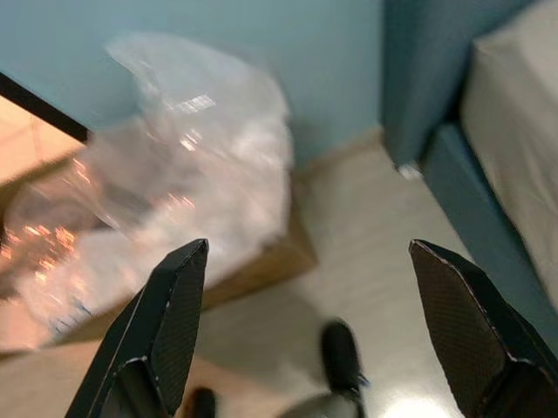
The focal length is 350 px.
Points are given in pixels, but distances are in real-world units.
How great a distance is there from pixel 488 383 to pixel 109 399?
73mm

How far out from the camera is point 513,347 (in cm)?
6.7

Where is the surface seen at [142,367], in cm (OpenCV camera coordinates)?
(-2.6, 3.1, 6.7)

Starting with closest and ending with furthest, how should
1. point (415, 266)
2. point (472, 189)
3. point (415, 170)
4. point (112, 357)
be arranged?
point (112, 357) → point (415, 266) → point (472, 189) → point (415, 170)

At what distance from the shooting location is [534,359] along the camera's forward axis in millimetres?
65

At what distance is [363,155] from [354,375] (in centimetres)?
47.3

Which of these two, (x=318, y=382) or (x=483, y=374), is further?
(x=318, y=382)

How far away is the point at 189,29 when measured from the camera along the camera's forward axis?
1.241 ft

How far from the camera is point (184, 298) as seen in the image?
8.6 cm

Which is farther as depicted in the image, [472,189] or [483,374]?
[472,189]

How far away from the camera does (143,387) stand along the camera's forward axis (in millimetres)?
69

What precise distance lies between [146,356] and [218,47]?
1.308ft

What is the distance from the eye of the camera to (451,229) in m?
0.718

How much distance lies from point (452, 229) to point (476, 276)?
70.3cm

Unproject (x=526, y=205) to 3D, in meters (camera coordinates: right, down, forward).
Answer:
(0.282, 0.001, 0.402)

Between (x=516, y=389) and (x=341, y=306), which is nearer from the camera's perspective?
(x=516, y=389)

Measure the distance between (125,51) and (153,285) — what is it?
1.223 feet

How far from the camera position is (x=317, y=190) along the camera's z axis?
83.7 cm

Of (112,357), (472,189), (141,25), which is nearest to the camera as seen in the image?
(112,357)

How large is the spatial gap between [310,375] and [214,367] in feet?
0.752

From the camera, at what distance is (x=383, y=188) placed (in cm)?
80.2

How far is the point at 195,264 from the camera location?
0.100m

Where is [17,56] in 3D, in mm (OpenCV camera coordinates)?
(-263, -148, 354)
